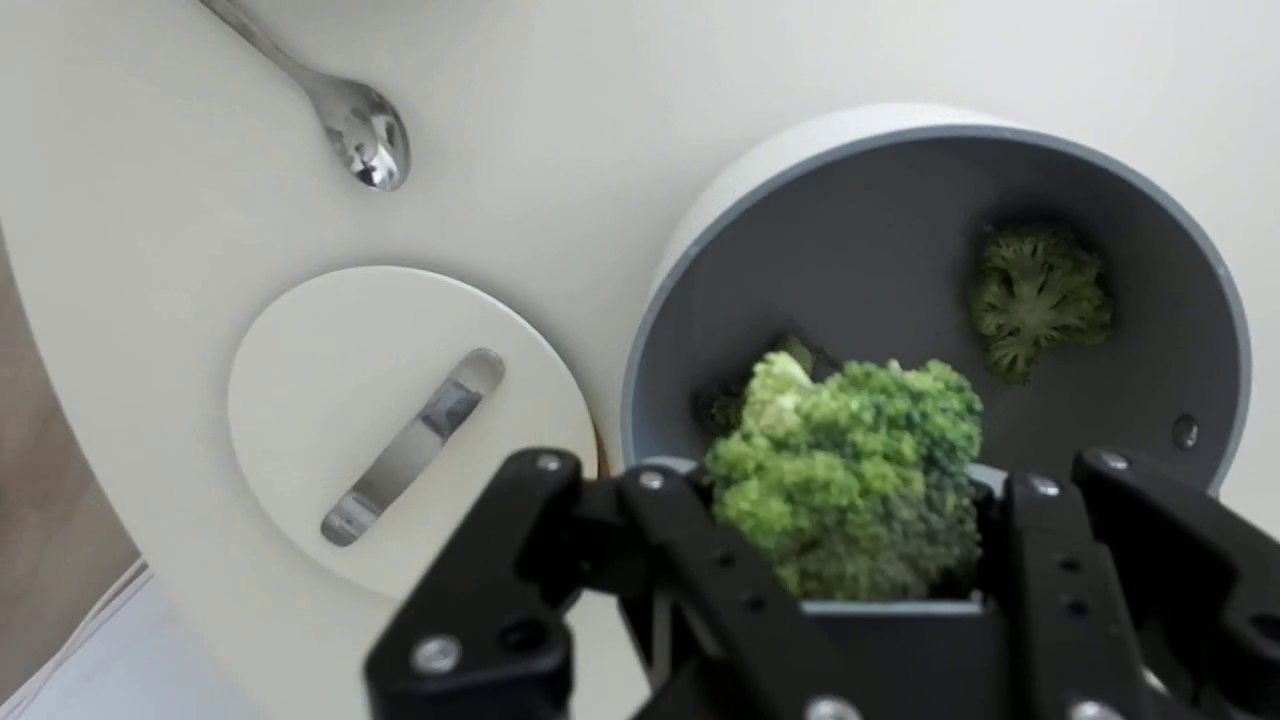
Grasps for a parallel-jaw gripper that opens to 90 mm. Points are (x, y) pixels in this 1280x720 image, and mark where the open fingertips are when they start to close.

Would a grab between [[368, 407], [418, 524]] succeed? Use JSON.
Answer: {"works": true}

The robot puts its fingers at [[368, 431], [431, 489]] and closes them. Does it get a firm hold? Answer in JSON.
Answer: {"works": true}

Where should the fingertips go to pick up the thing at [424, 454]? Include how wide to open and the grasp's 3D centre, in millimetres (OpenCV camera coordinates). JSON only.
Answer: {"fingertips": [[374, 427], [440, 478]], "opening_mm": 44, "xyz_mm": [-127, 48, 390]}

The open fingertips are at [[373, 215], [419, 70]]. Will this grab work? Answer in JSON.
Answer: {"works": true}

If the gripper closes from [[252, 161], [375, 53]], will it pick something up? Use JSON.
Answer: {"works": false, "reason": "slips"}

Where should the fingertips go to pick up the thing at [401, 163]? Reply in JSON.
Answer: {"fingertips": [[310, 190], [451, 96]]}

